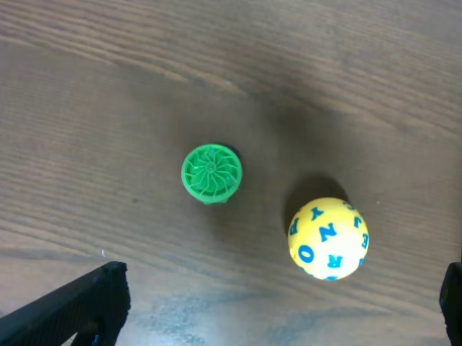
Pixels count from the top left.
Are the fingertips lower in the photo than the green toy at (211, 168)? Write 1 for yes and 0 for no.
1.

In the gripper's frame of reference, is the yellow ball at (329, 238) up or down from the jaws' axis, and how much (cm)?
8 cm down.

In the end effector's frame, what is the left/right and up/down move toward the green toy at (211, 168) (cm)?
6 cm to the left; 6 cm down.

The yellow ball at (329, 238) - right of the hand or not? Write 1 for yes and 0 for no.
1

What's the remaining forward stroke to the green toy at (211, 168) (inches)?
7 in.

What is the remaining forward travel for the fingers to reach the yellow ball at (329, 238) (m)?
0.12 m.

